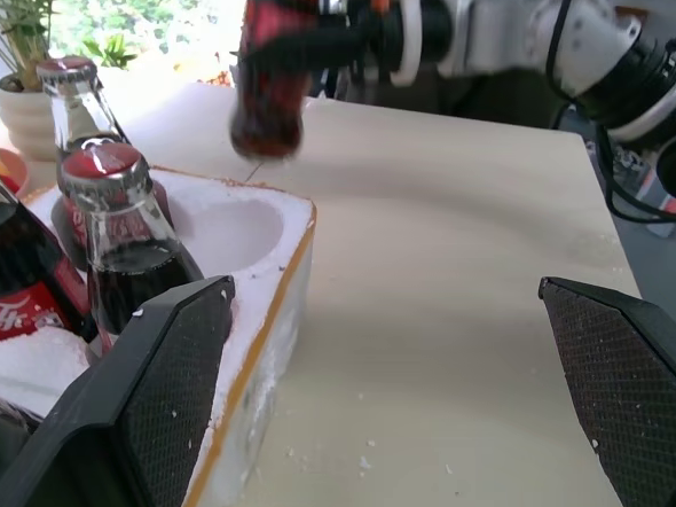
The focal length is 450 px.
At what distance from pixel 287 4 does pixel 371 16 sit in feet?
0.168

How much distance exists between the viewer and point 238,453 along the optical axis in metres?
0.214

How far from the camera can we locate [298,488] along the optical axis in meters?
0.245

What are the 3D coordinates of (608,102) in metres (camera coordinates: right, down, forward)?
(0.176, -0.098, 0.290)

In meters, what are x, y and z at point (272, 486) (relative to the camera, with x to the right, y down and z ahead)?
(-0.036, 0.127, 0.245)

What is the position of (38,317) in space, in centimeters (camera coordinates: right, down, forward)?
(-13.6, 2.9, 20.7)

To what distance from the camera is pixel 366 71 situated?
289 mm

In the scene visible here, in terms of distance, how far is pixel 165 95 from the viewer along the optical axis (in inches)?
26.65

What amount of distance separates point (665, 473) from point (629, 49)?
0.968 feet

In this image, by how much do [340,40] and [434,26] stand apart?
62 millimetres

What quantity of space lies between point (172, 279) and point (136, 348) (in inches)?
4.94

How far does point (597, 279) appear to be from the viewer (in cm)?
39.2

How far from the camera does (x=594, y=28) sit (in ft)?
0.895

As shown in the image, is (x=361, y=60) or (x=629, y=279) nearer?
(x=361, y=60)

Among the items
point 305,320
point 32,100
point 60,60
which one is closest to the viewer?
point 60,60

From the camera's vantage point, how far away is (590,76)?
285 millimetres

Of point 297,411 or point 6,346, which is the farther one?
point 297,411

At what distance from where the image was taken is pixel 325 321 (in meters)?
0.337

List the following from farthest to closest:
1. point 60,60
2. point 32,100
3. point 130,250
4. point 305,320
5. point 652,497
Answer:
point 32,100
point 305,320
point 60,60
point 130,250
point 652,497

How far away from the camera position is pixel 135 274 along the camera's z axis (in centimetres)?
17.7

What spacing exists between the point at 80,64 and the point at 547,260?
14.98 inches

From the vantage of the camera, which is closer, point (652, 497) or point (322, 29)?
point (652, 497)

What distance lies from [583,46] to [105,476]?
32.5 cm
